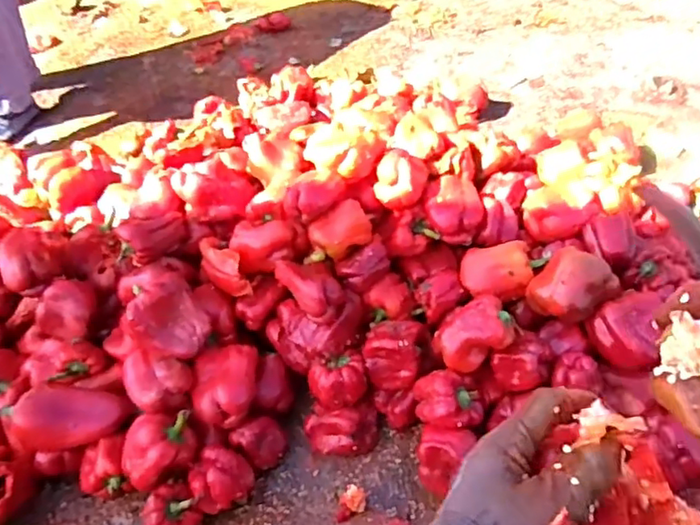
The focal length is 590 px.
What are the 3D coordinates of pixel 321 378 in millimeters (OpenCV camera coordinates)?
(-36, 151, 774)

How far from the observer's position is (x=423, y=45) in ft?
4.366

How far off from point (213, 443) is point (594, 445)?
22.39 inches

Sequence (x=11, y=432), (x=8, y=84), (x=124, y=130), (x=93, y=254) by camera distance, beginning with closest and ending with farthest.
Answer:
(x=11, y=432) < (x=93, y=254) < (x=8, y=84) < (x=124, y=130)

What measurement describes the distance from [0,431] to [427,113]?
29.34 inches

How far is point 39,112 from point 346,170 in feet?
2.322

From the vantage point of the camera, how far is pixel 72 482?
0.762m

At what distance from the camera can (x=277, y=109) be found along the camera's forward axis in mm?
1093

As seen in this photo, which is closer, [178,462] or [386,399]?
[178,462]

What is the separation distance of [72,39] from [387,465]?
1065 millimetres

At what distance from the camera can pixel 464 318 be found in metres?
0.734

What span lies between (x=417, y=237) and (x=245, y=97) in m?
0.547

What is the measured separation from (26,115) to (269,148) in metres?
0.556

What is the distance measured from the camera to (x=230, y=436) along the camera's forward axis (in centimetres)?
76.1

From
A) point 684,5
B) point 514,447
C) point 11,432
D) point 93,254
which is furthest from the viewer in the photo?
point 684,5

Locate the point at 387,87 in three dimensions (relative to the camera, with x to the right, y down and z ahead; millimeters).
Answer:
(76, -348, 1178)

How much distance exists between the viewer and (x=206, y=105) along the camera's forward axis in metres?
1.167

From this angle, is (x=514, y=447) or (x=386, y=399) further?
(x=386, y=399)

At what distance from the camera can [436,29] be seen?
1.353 m

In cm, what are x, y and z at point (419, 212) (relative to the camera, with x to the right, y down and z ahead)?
(9.8, -7.1, 83.8)

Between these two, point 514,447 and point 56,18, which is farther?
point 56,18

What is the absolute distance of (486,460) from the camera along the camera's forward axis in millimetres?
306

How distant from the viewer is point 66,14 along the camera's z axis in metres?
1.277
